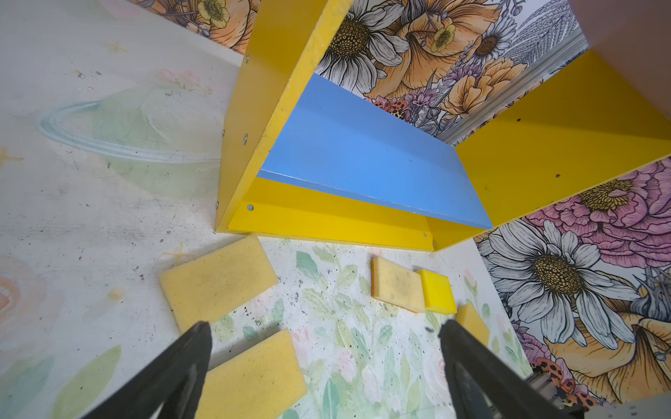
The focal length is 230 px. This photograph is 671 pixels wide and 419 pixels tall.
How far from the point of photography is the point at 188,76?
0.41 metres

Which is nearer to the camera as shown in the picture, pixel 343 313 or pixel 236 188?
pixel 236 188

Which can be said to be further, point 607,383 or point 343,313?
point 607,383

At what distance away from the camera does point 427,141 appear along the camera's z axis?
1.617ft

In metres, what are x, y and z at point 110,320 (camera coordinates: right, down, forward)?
(-0.207, 0.107, 0.226)

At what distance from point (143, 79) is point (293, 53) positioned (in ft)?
1.12

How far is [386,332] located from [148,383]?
0.40 m

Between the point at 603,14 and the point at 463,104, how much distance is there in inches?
21.86

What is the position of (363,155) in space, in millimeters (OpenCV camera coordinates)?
(51, -61, 333)

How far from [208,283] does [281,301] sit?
0.10 m

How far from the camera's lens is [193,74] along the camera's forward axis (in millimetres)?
419

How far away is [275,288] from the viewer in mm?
326

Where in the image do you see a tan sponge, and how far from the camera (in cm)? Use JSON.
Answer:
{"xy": [217, 283], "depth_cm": 27.0}

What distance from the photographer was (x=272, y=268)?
1.037ft

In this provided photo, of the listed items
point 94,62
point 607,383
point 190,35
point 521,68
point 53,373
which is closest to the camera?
point 53,373

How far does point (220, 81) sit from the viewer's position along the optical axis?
1.469 ft

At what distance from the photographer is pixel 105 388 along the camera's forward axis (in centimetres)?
20.5

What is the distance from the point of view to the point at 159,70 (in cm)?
38.4
